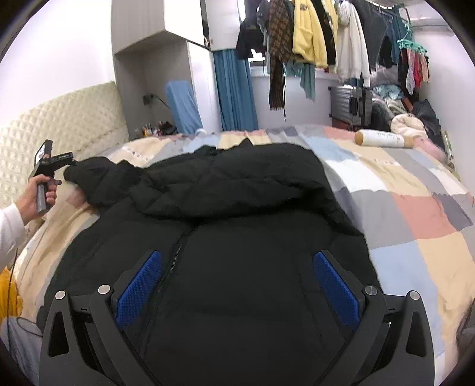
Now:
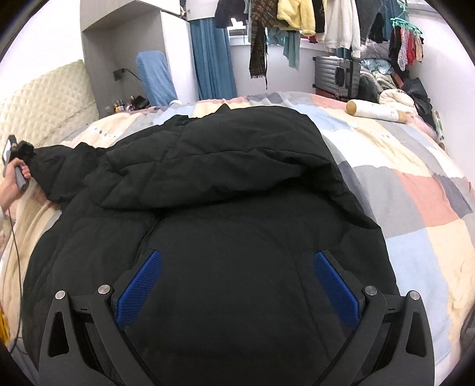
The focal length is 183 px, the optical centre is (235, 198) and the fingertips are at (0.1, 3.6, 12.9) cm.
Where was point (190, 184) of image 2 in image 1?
[220, 200]
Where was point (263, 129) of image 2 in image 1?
[275, 162]
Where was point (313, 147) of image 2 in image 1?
[312, 175]
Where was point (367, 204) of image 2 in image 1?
[359, 220]
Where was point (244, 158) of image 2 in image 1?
[260, 183]
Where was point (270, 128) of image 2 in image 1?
[280, 161]
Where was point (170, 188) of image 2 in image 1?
[205, 203]
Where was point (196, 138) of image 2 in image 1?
[225, 167]
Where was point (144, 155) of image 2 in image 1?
[183, 177]
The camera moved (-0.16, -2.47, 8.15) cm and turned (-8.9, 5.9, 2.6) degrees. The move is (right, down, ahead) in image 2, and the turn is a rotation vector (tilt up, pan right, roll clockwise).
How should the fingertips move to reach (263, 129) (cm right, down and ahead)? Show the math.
In image 1: (275, 162)
Lens distortion: small
Without the rotation = (275, 162) rotated by (8.9, -5.9, -2.6) degrees = (255, 131)
Shift in x = 255 - 263 = -8 px, too small to triangulate
Estimated depth ≈ 22.7 cm
Right of the camera ≈ 3.6 cm
Down from the camera ≈ -9.0 cm
Offset = (right, down, depth) - fingertips = (3.6, -9.0, 22.7) - (0.1, 3.6, 12.9) = (3.5, -12.6, 9.8) cm
If I closed now, would that point be between the fingertips? no
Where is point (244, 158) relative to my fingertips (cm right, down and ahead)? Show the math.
In image 1: (260, 183)
Lens distortion: small
Without the rotation = (260, 183) rotated by (8.9, -5.9, -2.6) degrees = (240, 153)
Shift in y = 153 - 158 = -5 px, too small to triangulate
Estimated depth ≈ 21.3 cm
Right of the camera = (x - centre x) * depth / focal length = (244 - 235) * 21.3 / 183 = 1.0 cm
Down from the camera = (y - centre y) * depth / focal length = (158 - 198) * 21.3 / 183 = -4.7 cm
Offset = (right, down, depth) - fingertips = (1.0, -4.7, 21.3) - (0.1, 3.6, 12.9) = (0.9, -8.3, 8.4) cm
If I closed now, would that point be between the fingertips? no
